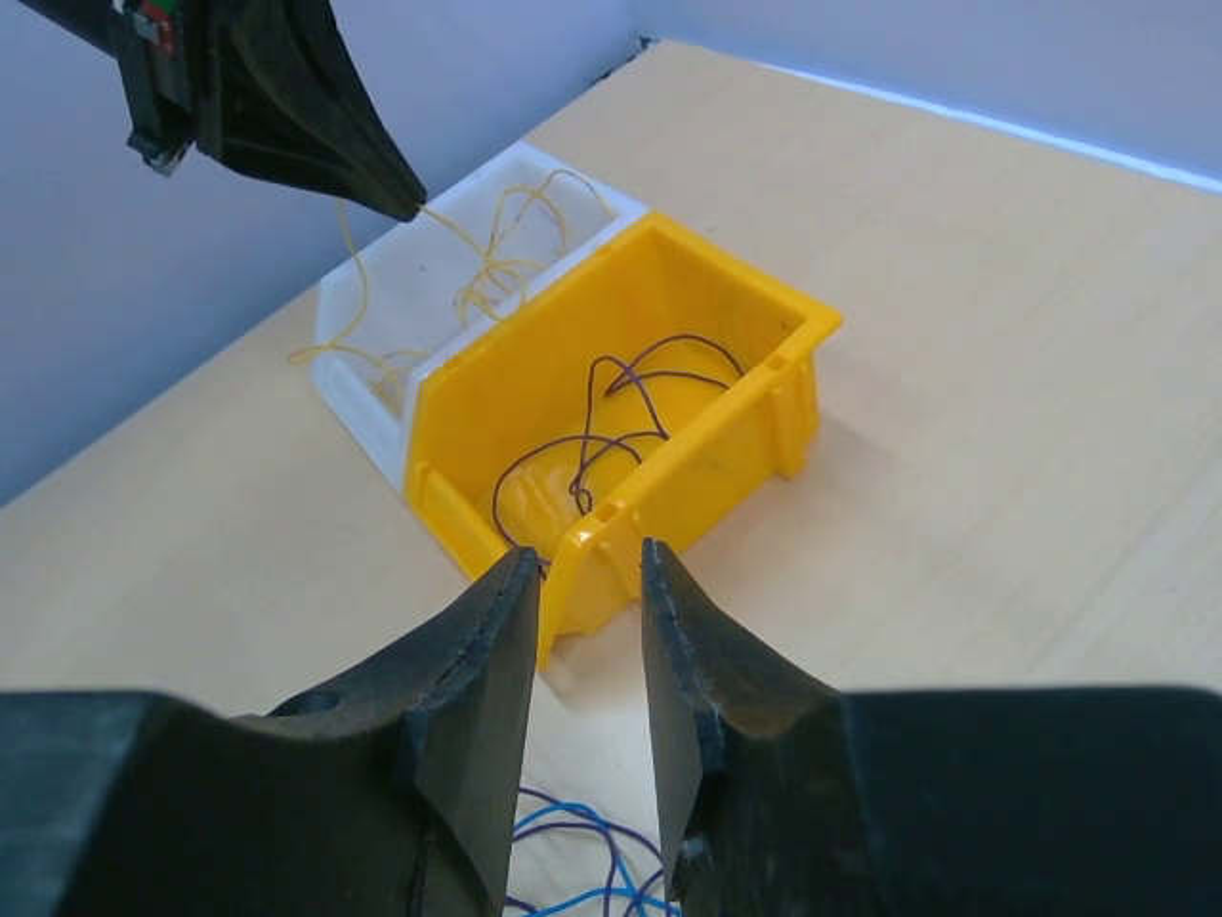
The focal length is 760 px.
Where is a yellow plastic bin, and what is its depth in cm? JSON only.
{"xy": [655, 285], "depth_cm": 37.2}
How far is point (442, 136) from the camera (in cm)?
59.7
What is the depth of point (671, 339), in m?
0.370
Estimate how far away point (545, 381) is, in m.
0.362
